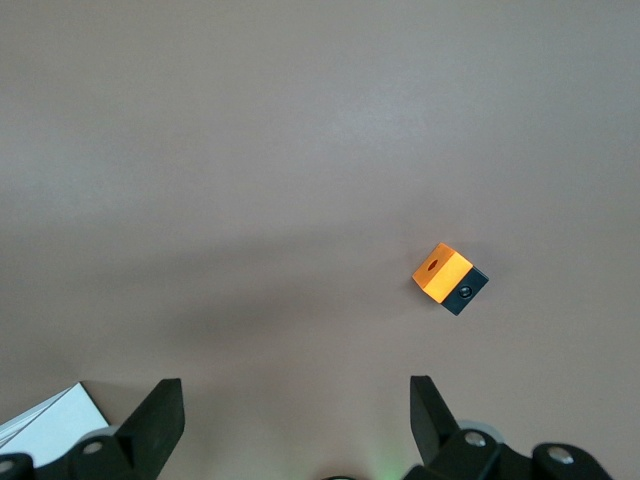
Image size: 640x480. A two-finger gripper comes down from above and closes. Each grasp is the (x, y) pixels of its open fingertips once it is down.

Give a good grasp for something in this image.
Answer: [[430, 301], [467, 253]]

